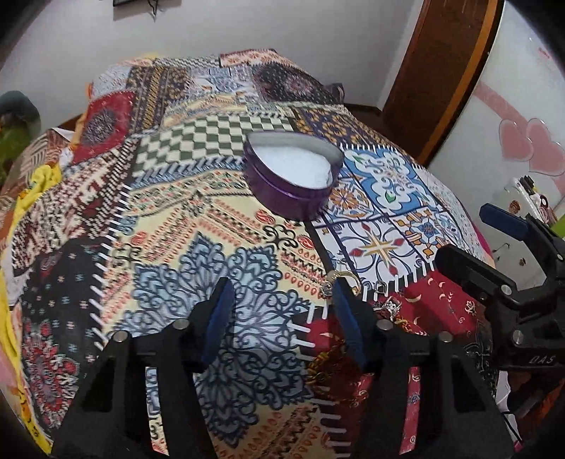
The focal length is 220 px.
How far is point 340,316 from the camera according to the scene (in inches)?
3.88

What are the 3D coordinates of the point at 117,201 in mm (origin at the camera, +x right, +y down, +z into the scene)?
(-164, -26, 167)

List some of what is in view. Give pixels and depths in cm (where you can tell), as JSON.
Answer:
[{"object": "patchwork bedspread", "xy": [170, 219], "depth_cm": 16.3}, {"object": "gold ring", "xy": [344, 277]}]

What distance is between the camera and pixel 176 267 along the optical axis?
0.141 meters

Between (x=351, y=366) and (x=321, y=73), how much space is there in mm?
1873

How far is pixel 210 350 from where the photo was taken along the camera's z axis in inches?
2.80

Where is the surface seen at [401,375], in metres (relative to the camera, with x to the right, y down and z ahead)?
(0.036, 0.045, 0.047)

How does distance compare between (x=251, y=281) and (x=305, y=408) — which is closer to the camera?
(x=305, y=408)

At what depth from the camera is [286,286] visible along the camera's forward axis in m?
0.138

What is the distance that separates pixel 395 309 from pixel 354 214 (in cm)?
9.7

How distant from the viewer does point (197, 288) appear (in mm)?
135

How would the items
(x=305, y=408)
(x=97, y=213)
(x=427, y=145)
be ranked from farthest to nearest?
(x=427, y=145), (x=97, y=213), (x=305, y=408)

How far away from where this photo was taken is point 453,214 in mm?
239

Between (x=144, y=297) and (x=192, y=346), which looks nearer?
(x=192, y=346)

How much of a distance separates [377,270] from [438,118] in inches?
72.20

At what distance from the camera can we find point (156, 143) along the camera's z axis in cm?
21.3

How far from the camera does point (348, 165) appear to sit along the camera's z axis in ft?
0.839

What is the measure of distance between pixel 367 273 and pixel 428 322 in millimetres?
62
